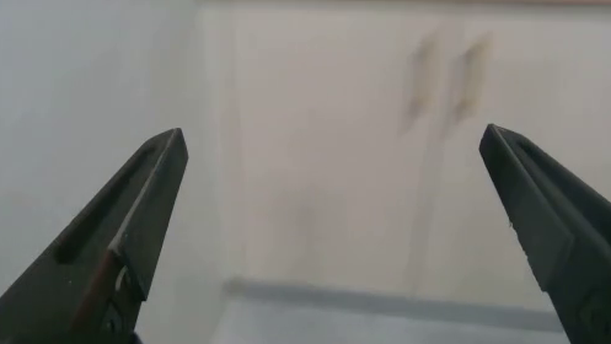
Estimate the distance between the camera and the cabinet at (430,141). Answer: 775 millimeters.
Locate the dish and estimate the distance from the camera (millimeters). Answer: No dish visible.
